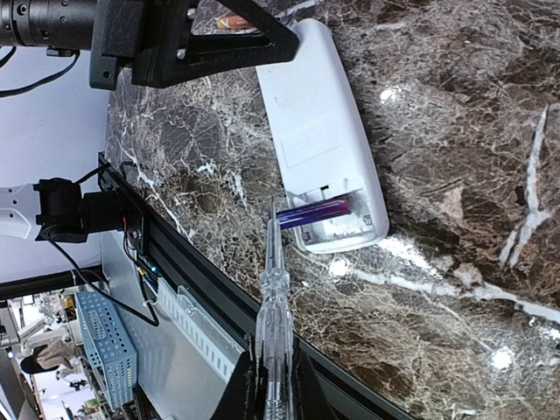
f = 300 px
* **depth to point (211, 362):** 297 millimetres
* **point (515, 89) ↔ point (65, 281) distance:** 798 millimetres
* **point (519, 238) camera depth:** 100 millimetres
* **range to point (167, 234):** 336 millimetres
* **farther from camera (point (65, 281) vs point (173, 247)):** point (65, 281)
